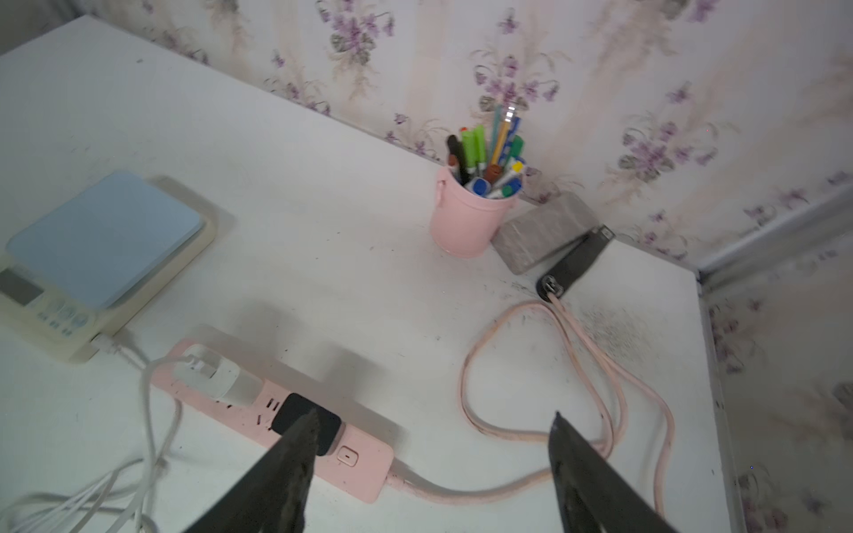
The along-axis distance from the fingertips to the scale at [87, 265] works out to 19.9 centimeters.
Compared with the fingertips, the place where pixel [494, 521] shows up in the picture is lower.
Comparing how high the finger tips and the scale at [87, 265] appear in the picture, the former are lower.
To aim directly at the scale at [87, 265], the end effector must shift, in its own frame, down.
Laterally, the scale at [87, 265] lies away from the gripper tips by 34.2 centimeters left.
